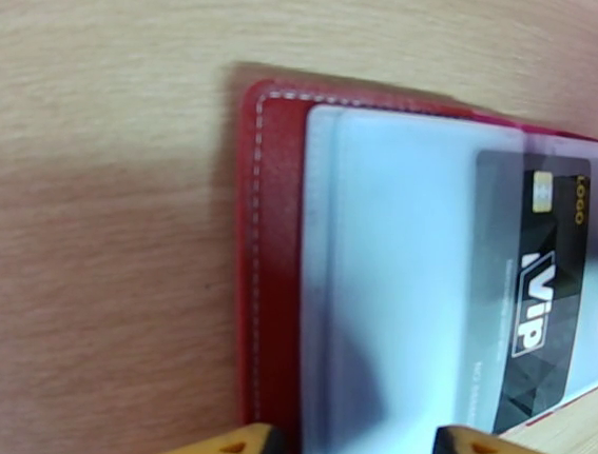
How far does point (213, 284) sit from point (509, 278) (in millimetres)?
75

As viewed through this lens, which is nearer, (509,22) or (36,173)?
(36,173)

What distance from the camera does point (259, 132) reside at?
0.082m

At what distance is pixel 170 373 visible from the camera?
0.284 feet

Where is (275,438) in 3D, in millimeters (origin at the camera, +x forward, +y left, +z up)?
(86, 6, -45)

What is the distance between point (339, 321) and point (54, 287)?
0.058 metres

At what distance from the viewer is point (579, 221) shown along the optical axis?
0.387 ft

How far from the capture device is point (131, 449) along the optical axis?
84 millimetres

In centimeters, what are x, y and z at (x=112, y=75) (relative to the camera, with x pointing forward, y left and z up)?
(7.5, 3.6, 2.8)

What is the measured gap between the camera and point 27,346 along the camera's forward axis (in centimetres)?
7.4

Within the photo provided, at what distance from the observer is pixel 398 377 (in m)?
0.098

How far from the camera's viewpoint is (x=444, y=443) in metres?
0.079

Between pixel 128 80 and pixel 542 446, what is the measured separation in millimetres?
192

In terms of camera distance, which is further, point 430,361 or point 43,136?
point 430,361

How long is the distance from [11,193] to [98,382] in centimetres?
4.1

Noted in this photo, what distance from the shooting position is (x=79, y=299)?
78mm

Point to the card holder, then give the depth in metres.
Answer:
(272, 265), 0.086 metres
